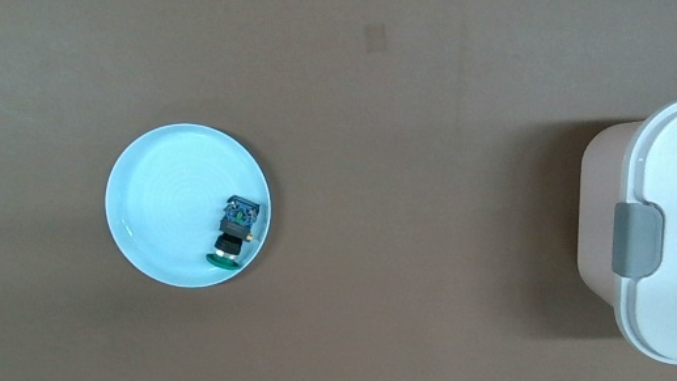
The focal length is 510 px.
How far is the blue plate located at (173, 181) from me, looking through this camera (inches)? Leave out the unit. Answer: 23
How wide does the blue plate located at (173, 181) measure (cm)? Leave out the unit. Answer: 18
